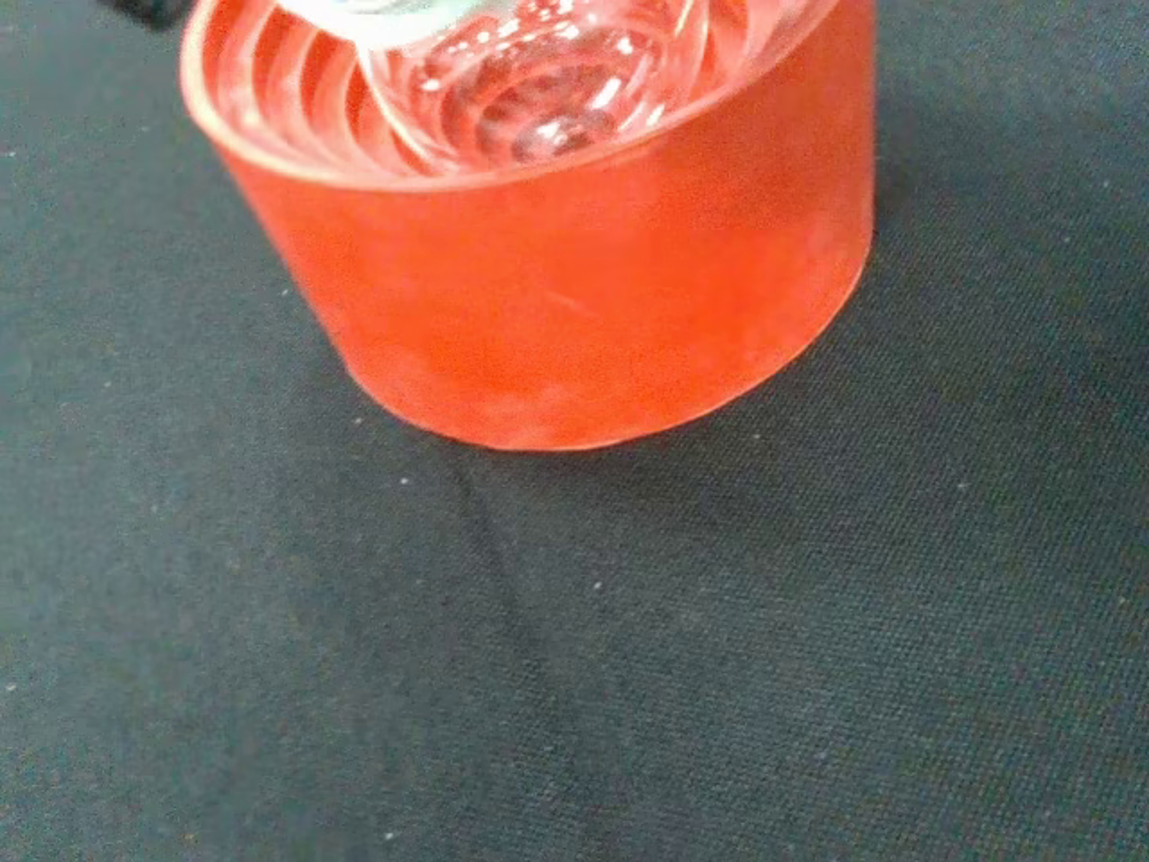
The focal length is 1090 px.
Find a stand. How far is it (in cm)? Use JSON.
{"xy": [575, 306], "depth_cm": 13.4}
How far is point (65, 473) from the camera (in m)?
0.178
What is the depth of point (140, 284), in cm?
20.3
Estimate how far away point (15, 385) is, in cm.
19.3
